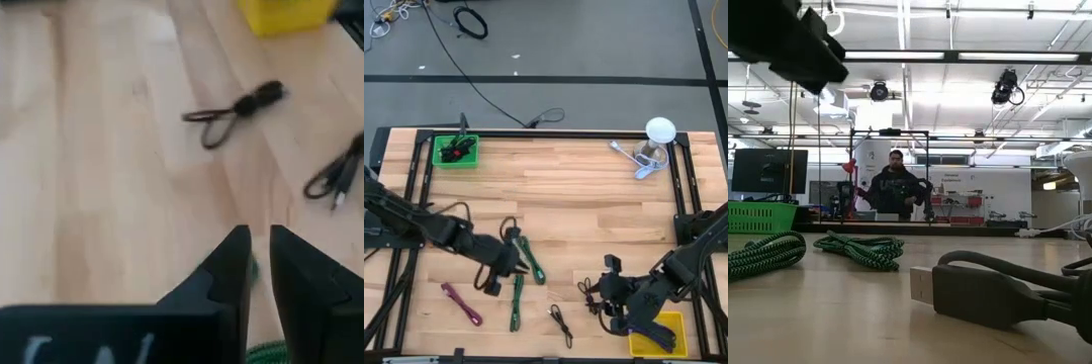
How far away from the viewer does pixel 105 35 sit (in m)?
0.41

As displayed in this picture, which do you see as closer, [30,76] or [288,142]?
[288,142]

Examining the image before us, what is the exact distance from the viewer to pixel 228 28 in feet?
1.29

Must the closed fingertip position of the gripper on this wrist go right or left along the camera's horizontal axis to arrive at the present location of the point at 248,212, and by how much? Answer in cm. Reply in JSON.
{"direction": "right", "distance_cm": 2.6}

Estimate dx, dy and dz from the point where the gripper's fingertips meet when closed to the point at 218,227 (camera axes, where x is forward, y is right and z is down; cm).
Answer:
(14.6, 0.2, 1.5)

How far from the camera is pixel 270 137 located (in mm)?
293

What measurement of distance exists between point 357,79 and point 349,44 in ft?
0.19

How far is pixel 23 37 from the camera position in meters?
0.43

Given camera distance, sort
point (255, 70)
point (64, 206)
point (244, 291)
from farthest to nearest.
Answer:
1. point (255, 70)
2. point (64, 206)
3. point (244, 291)

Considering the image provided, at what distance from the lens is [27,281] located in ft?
0.83

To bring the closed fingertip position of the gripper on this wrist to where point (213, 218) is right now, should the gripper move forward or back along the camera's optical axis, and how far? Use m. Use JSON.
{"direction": "forward", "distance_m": 0.151}

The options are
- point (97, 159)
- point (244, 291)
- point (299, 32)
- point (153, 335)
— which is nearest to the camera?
point (153, 335)

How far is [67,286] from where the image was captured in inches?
9.66

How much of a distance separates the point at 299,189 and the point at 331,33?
22.7cm

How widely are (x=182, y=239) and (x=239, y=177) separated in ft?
0.24

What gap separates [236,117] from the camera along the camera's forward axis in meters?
0.31

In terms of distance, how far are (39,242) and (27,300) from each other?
0.144 ft

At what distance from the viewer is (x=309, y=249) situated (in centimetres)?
8.0

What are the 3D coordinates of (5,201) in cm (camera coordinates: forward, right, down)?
(29.5, -14.4, 1.6)

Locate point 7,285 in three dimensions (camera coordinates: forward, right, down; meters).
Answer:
(0.253, -0.123, 0.074)

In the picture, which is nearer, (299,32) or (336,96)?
(336,96)

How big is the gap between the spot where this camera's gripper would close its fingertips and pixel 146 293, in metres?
0.15

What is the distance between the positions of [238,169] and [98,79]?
19.1cm

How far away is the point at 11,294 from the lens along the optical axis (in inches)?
9.79

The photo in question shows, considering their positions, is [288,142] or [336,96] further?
[336,96]

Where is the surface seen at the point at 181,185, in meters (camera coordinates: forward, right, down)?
(0.279, 0.001, 0.003)

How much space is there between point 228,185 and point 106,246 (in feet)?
0.35
